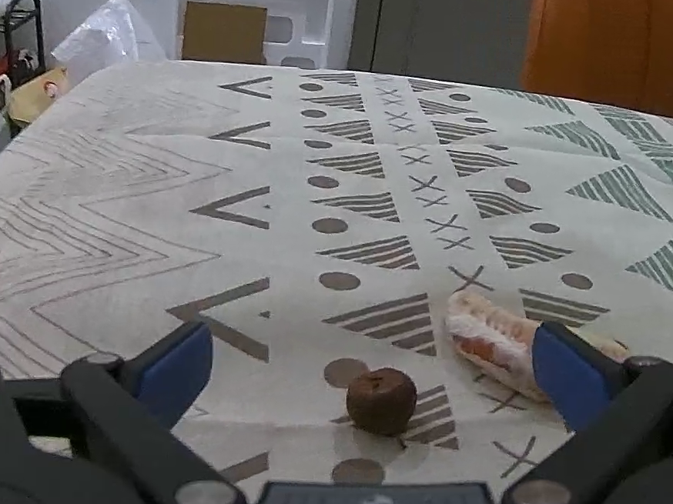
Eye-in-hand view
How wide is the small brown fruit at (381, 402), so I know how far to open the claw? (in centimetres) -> My estimate is 2.6 centimetres.
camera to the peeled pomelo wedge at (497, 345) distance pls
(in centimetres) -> 22.4 centimetres.
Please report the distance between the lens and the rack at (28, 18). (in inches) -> Somewhere near 56.7 inches.
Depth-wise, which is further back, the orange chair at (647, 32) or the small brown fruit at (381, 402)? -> The orange chair is further.
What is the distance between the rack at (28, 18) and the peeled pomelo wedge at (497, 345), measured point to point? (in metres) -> Estimated: 1.738 metres.
